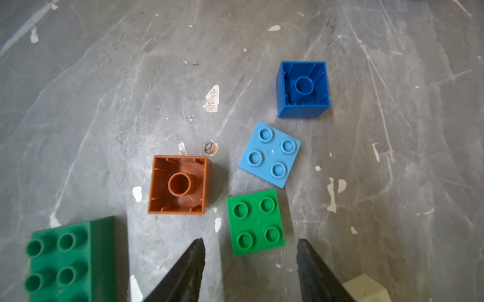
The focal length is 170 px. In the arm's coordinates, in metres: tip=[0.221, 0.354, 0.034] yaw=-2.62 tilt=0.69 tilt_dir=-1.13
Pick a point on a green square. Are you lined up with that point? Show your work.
Green square: pixel (254, 214)
Spot straight below the gripper: (247, 245)
Offset right in the picture ≈ 0.004 m
Offset up in the picture ≈ 0.016 m
Picture right, in the arm's axes = (cos(yaw), sin(yaw)) = (cos(-2.62), sin(-2.62)) = (-0.867, -0.498)
Picture up, in the arm's axes = (-sin(yaw), cos(yaw)) = (0.498, -0.867)
Move = offset right × picture right + offset up × picture up = 0.004 × (-0.867, -0.498) + 0.016 × (0.498, -0.867) = (0.004, -0.016) m
Goal = tip + move = (0.221, 0.354) + (0.004, -0.016) = (0.225, 0.338) m
Length of the move = √(0.004² + (-0.016)²) = 0.016 m
Lined up (within 0.02 m)? 0.016 < 0.02, so yes
